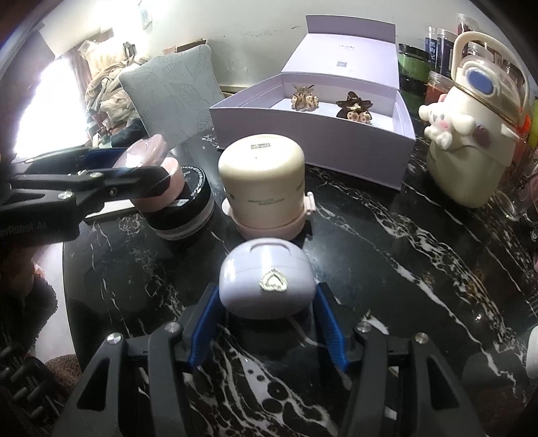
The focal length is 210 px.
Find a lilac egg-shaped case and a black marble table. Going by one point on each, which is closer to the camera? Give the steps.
Lilac egg-shaped case: at (267, 280), depth ≈ 8.9 cm
Black marble table: at (386, 255), depth ≈ 13.8 cm
Compare the depths: 8.9 < 13.8
Closer: lilac egg-shaped case
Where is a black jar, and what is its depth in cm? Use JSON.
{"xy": [183, 210], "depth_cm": 14.8}
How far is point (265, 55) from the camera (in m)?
0.60
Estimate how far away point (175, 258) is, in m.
0.16
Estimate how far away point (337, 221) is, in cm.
16.2
